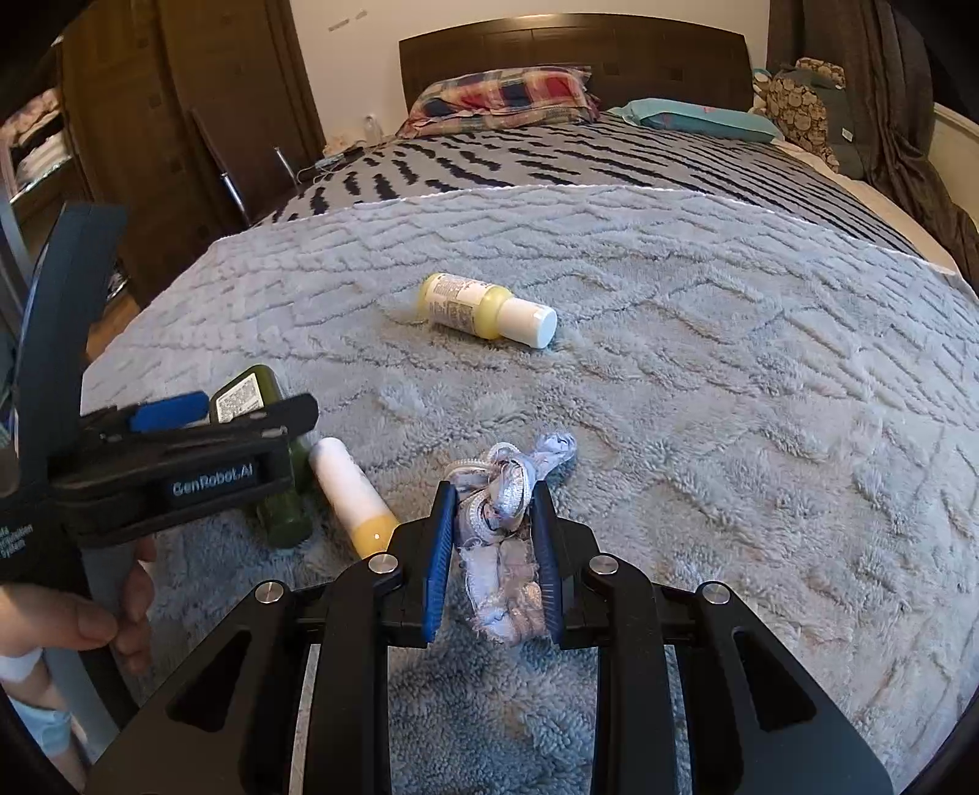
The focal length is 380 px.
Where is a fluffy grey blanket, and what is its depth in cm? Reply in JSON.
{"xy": [763, 384], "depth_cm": 15.9}
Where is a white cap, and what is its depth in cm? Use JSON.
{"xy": [525, 321], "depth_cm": 19.2}
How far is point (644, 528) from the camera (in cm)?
12.6
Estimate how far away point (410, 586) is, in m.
0.071
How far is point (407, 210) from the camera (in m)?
0.425
